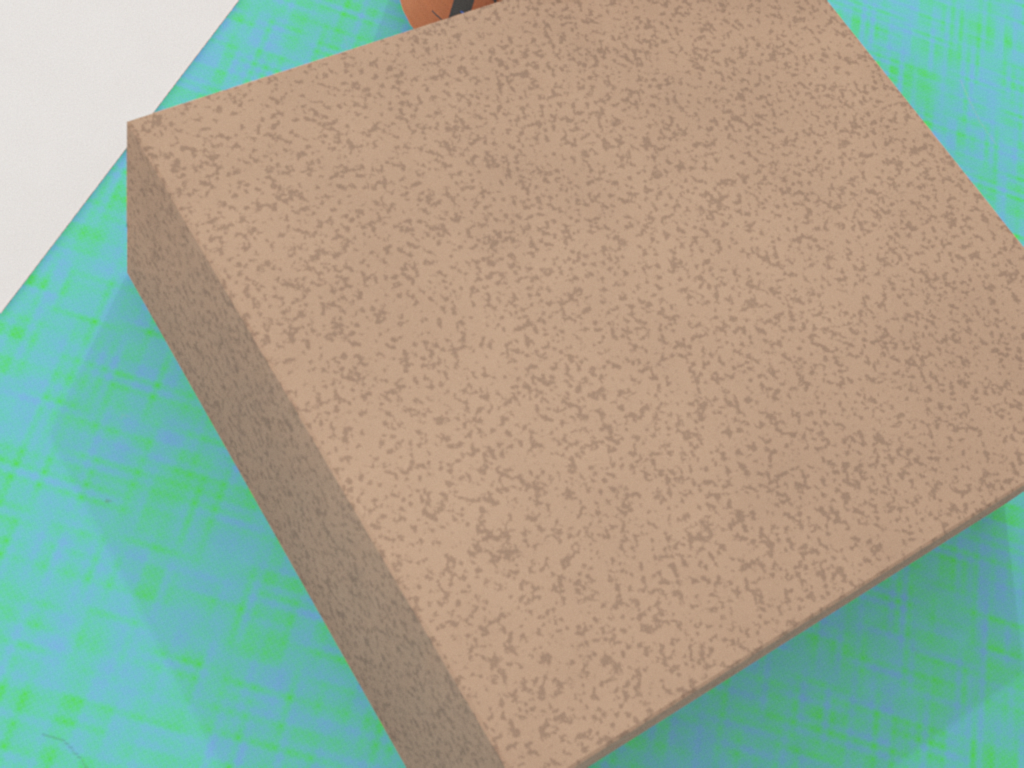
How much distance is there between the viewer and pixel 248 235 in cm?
34.9

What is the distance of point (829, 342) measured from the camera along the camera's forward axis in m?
0.38

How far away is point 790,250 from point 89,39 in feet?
0.80

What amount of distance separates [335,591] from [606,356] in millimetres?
95

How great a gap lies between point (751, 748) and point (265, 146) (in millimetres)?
220

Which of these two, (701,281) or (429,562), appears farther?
(701,281)

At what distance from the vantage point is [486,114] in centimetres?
38.5

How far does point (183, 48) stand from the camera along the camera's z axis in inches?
18.31

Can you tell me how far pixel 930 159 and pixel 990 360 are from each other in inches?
2.72

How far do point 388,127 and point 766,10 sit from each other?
0.443 ft

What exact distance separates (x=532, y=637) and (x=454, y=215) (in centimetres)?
11.6

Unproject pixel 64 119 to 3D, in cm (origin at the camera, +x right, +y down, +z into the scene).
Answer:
(-14.4, -8.5, 44.1)

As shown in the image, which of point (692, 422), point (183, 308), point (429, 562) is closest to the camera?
point (429, 562)

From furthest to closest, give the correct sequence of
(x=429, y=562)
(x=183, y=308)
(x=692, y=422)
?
1. (x=183, y=308)
2. (x=692, y=422)
3. (x=429, y=562)

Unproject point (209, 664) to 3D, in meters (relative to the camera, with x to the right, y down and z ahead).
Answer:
(-0.083, 0.077, 0.375)

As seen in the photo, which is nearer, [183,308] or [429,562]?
[429,562]

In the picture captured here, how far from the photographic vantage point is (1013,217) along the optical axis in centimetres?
52.4

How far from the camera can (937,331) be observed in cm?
38.9

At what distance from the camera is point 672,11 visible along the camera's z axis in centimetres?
42.1

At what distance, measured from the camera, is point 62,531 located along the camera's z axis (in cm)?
38.2

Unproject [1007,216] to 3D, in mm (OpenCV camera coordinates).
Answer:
(189, -64, 524)

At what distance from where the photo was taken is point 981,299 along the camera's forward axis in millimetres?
399
